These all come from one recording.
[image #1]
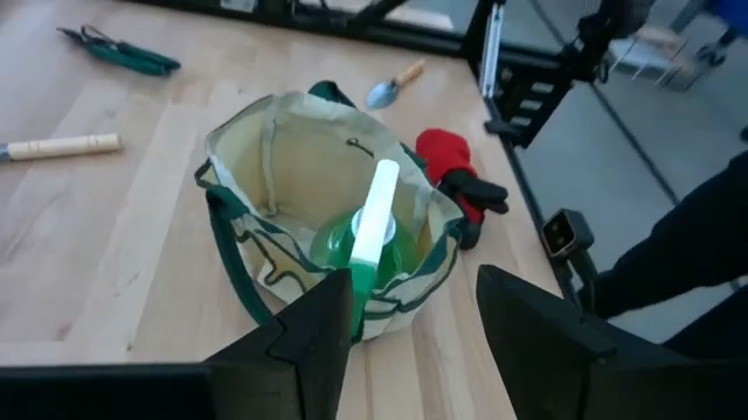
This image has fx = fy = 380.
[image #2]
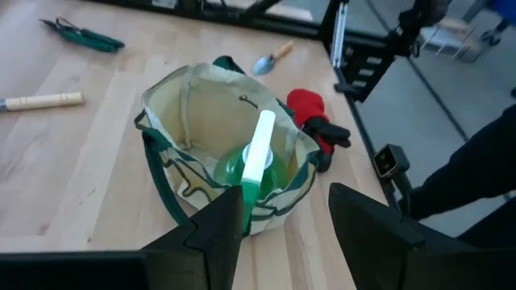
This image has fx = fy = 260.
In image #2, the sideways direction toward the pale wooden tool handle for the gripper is left.
